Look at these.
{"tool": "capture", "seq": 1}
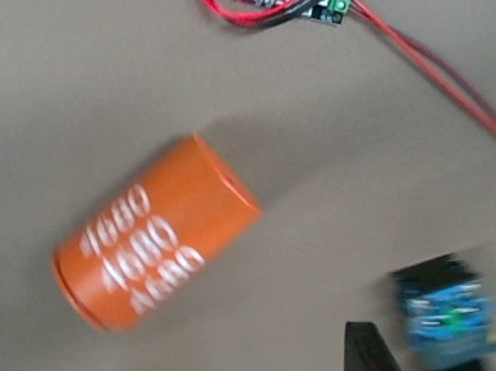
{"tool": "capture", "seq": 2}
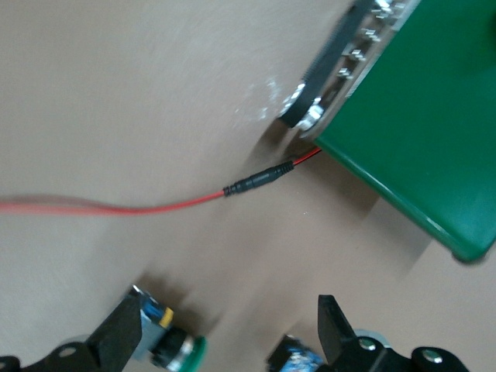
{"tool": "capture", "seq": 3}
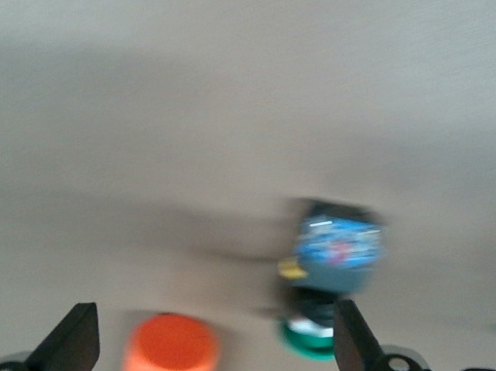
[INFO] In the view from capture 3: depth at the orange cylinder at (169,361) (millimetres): 209
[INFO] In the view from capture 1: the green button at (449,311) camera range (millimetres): 264
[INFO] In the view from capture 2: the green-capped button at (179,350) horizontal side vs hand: left
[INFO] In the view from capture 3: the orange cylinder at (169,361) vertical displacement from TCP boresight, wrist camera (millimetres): down: 48
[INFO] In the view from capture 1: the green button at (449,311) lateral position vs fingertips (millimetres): right: 117
